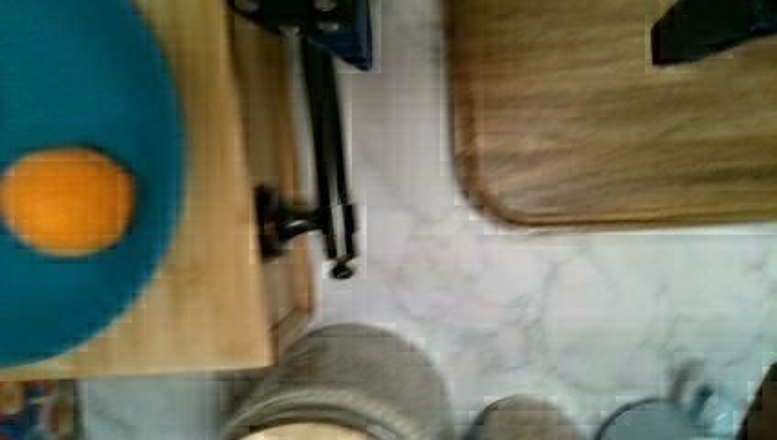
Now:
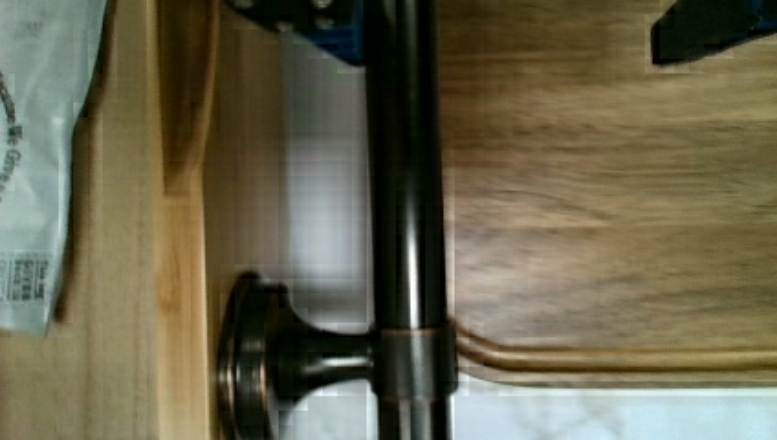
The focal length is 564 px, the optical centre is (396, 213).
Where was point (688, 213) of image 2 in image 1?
[623, 133]
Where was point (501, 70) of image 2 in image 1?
[513, 63]
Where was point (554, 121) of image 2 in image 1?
[545, 89]
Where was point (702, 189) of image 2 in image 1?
[630, 119]
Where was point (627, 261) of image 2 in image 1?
[590, 162]
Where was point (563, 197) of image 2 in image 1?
[553, 130]
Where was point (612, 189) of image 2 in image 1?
[580, 124]
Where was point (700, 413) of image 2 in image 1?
[640, 245]
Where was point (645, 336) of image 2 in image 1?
[603, 203]
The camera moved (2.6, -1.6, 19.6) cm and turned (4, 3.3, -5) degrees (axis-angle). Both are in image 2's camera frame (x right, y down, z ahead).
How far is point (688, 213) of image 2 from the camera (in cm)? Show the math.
In image 1: (623, 133)
Lens distortion: small
Without the rotation = (623, 133) rotated by (-4, -3.3, 5) degrees = (589, 192)
Parallax in x = 589 - 688 = -99 px
Pixels from centre = 589 - 396 = 193 px
Depth = (focal length * move right - pixels from centre * move ahead) / parallax = (564 * 2.6 - 193 * 19.6) / (-99) = (1466.4 - 3782.8) / (-99) = -2316.4 / (-99) = 23.4 cm
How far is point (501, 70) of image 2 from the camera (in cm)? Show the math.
In image 1: (513, 63)
Lens distortion: small
Without the rotation = (513, 63) rotated by (-4, -3.3, 5) degrees = (489, 115)
Parallax in y = 115 - 70 = 45 px
Pixels from centre = 115 - 213 = -98 px
Depth = (focal length * move down - pixels from centre * move ahead) / parallax = (564 * (-1.6) - (-98) * 19.6) / 45 = (-902.4 - (-1920.8)) / 45 = 1018.4 / 45 = 22.6 cm
